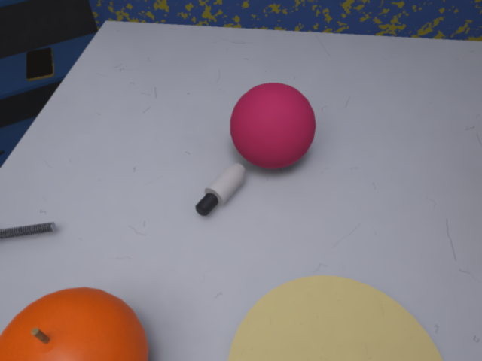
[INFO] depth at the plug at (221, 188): 9.5 inches
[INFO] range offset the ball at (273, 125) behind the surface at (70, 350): 3.5 inches
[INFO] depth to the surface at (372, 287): 8.2 inches
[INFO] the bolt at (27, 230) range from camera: 9.1 inches
